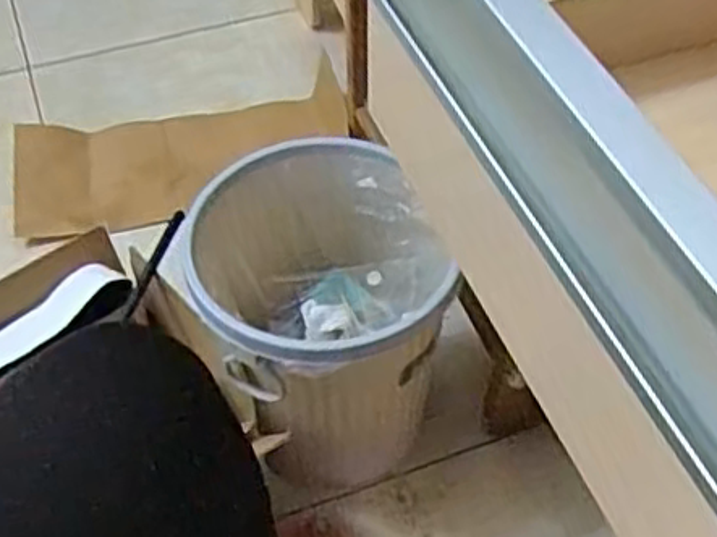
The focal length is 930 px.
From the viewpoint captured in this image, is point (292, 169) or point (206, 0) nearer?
point (292, 169)

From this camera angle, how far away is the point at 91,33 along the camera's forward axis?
1391 millimetres

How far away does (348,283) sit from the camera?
904 millimetres

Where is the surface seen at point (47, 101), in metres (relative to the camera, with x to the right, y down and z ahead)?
(-0.433, -0.234, 1.309)

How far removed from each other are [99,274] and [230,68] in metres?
0.559

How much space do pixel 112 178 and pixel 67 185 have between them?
0.055 m

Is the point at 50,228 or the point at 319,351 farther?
the point at 50,228

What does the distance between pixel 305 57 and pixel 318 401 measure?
677 mm

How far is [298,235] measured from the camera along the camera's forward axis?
0.888 metres

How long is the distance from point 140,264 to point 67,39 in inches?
26.73

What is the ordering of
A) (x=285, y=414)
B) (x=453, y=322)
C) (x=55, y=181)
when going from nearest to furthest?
(x=285, y=414) → (x=453, y=322) → (x=55, y=181)

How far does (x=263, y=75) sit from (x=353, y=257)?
52.3cm

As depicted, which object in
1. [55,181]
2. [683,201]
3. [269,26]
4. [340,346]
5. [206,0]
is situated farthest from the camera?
[206,0]

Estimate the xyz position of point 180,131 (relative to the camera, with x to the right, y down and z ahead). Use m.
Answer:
(-0.233, -0.179, 1.224)

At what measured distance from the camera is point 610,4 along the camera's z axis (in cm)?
48.7

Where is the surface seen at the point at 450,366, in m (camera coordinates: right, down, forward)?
(0.105, 0.111, 1.055)

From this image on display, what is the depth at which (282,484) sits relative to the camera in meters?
0.895

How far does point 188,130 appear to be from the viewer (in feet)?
4.037

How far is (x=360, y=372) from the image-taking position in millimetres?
773

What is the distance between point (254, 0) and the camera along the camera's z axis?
1.537 meters

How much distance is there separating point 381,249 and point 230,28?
2.080ft

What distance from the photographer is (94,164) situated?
3.886 ft

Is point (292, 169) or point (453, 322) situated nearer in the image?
point (292, 169)
